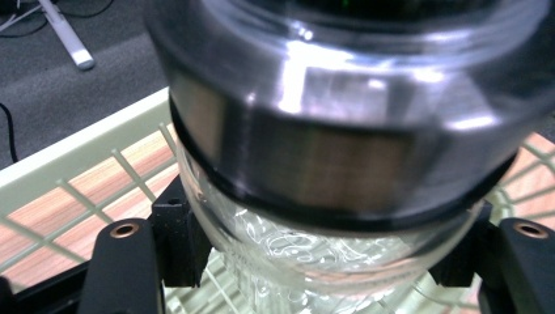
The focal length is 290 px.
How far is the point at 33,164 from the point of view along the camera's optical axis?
0.457ft

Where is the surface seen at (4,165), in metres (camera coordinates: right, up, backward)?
(-0.992, -0.030, -1.025)

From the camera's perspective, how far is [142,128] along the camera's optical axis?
6.49 inches

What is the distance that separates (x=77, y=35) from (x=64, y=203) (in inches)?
60.04

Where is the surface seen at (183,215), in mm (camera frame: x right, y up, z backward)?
(-24, -15, -73)

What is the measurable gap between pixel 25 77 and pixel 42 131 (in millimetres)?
345

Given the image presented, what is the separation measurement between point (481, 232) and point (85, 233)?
1.024 ft

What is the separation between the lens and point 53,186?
14.9cm

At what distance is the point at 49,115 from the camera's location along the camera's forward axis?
1153 mm

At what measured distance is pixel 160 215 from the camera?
7.3 cm

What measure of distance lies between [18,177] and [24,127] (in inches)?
52.23

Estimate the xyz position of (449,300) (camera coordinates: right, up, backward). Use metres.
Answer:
(0.140, -0.117, -0.230)

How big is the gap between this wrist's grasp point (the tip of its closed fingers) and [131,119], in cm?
10.5

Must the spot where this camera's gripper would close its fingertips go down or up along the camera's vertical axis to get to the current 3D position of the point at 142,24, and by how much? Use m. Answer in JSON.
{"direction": "up", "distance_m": 0.706}

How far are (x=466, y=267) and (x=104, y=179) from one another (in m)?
0.324

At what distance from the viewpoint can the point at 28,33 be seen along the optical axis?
1402 mm

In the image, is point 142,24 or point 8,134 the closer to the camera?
point 8,134

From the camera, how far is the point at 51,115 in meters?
1.153

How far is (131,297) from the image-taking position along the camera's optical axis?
5.0 cm

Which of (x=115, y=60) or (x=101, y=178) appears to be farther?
(x=115, y=60)

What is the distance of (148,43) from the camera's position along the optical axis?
55.24 inches

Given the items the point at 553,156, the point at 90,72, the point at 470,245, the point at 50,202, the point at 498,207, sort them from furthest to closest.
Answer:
the point at 90,72 > the point at 50,202 > the point at 498,207 > the point at 553,156 > the point at 470,245

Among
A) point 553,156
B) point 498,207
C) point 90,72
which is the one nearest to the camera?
point 553,156

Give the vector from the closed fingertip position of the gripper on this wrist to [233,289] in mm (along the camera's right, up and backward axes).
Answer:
(-45, -98, -111)

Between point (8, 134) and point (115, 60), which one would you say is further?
point (115, 60)

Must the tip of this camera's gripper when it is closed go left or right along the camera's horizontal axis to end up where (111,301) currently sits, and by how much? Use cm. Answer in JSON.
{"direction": "left", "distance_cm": 3.8}

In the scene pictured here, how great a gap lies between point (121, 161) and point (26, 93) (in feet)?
4.774
